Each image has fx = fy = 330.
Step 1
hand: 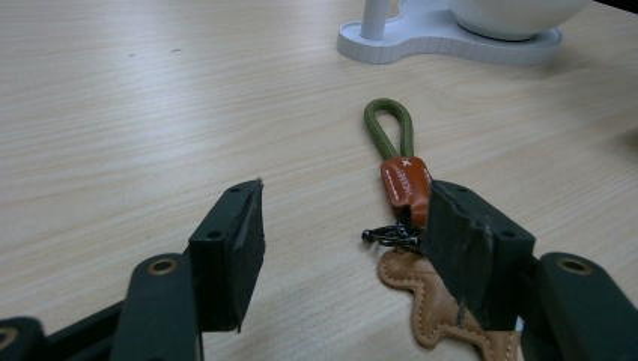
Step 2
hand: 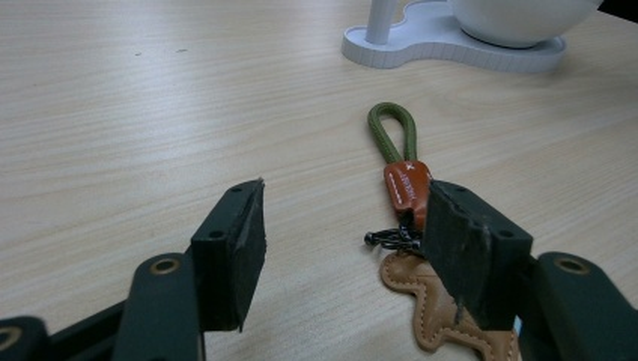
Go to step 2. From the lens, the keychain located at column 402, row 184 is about 0.162 m away.
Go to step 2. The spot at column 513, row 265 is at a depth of 0.069 m.
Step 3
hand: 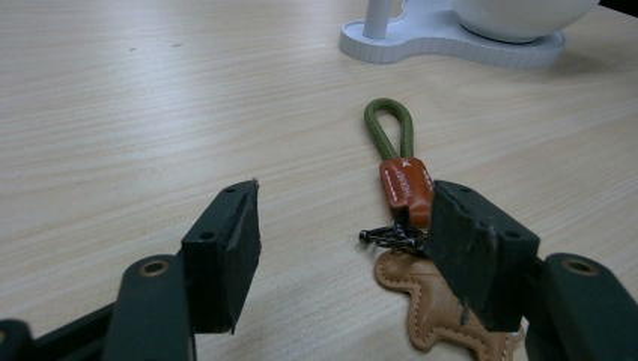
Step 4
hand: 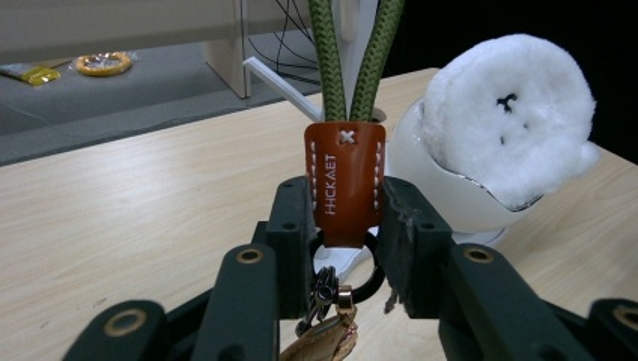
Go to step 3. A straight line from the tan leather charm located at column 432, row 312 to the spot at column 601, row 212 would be 0.125 m long.
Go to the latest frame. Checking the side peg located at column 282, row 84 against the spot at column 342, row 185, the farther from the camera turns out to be the side peg located at column 282, row 84.
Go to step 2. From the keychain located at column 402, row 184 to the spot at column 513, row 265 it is 0.094 m.
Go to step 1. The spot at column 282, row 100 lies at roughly 0.223 m from the camera.
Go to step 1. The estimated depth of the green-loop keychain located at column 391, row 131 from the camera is 0.207 m.
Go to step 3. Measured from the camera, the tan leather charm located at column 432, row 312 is 0.120 m away.
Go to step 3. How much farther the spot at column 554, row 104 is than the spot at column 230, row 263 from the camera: 0.186 m.
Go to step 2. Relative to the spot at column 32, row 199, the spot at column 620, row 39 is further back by 0.262 m.
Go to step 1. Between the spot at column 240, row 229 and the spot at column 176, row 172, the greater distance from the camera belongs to the spot at column 176, row 172.
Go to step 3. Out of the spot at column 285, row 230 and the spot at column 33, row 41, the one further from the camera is the spot at column 33, row 41.
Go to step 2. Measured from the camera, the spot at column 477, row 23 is 0.296 m away.
